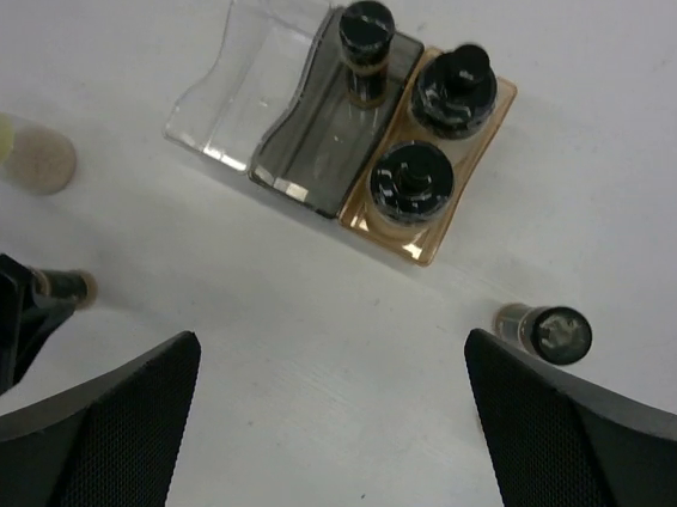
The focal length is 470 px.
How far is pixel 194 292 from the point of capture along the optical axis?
0.44 m

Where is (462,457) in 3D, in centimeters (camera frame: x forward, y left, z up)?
(41.5, -11.1, -18.3)

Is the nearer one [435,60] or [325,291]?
[435,60]

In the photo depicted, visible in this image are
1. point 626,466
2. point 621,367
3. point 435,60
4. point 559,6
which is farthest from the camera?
point 559,6

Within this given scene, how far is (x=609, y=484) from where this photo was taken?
6.9 centimetres

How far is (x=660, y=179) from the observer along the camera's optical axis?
0.42m

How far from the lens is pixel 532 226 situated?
427mm

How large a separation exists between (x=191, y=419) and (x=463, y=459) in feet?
0.82

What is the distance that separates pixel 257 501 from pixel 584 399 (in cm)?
40.9

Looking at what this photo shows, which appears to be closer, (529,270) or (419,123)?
(419,123)

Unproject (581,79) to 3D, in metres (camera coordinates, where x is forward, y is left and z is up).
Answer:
(0.434, -0.223, 0.160)

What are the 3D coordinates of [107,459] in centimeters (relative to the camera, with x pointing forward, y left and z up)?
(8.6, 4.4, -3.9)

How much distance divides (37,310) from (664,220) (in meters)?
0.54

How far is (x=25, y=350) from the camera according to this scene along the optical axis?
0.34 m

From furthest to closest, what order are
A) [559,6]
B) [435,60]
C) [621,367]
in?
[559,6], [621,367], [435,60]

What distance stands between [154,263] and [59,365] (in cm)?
13.5

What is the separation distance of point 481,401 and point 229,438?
35.3cm

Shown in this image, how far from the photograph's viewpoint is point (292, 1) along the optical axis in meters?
0.46

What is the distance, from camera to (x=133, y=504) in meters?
0.10

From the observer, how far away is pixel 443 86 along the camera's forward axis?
322mm

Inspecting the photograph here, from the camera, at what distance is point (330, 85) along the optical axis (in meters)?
0.45

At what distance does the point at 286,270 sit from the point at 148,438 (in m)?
0.33

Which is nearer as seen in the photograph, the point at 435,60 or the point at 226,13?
the point at 435,60
